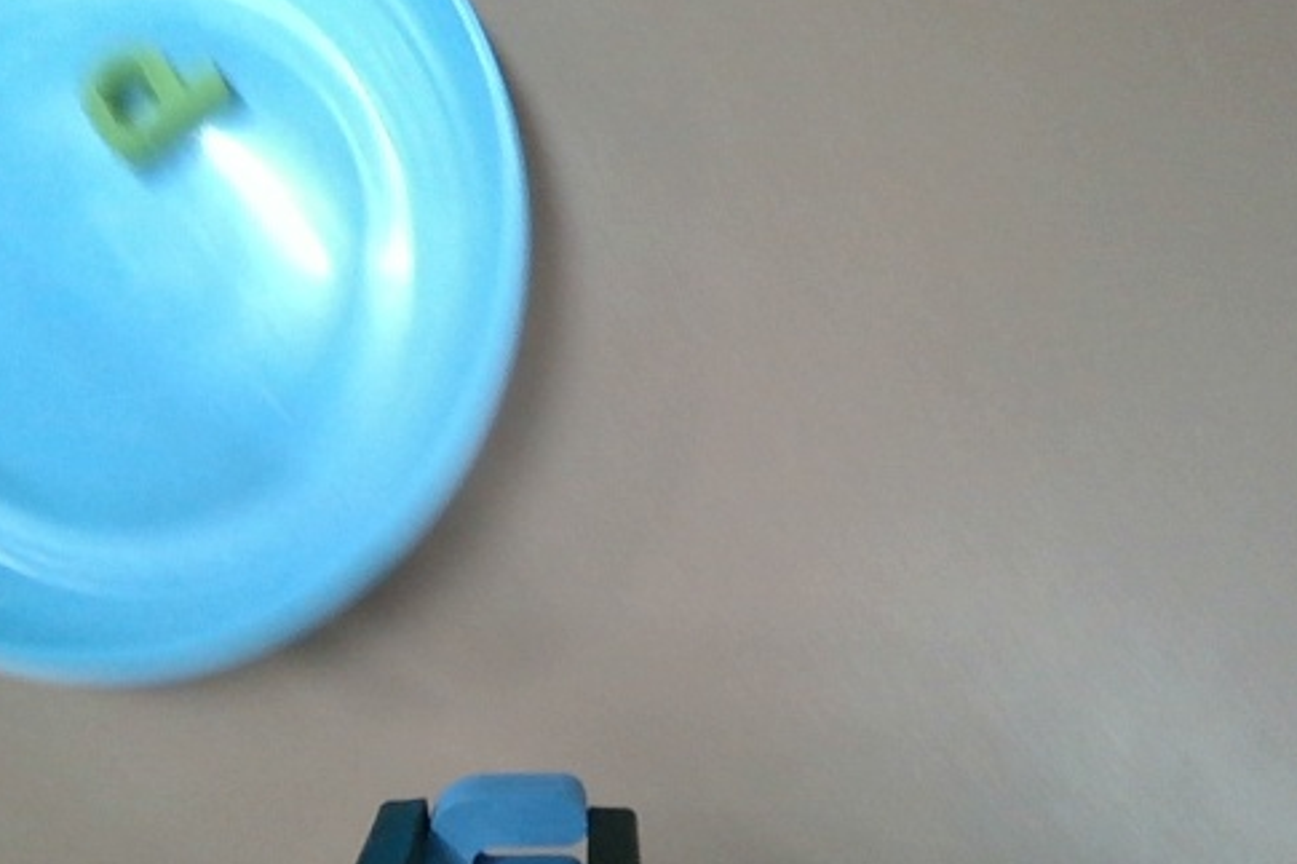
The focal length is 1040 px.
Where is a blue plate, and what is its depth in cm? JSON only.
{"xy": [119, 180], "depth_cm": 24.8}
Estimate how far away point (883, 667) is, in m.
0.25
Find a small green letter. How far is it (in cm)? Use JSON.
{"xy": [143, 105], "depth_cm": 24.4}
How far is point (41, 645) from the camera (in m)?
0.23
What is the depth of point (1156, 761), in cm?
24.5
